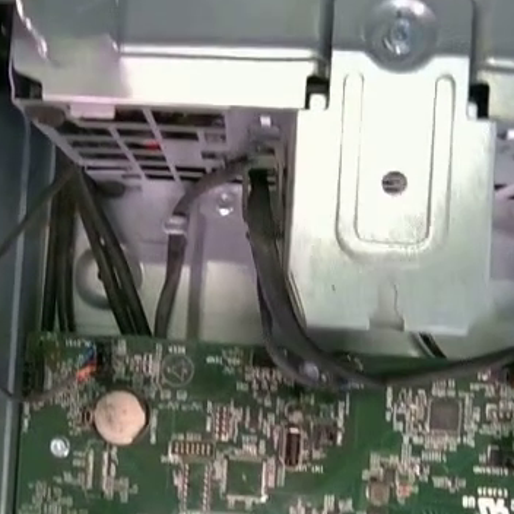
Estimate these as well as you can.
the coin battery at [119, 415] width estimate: 2 cm
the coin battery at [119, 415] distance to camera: 22 cm
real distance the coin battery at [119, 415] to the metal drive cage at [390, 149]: 14 cm
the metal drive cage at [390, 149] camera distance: 14 cm
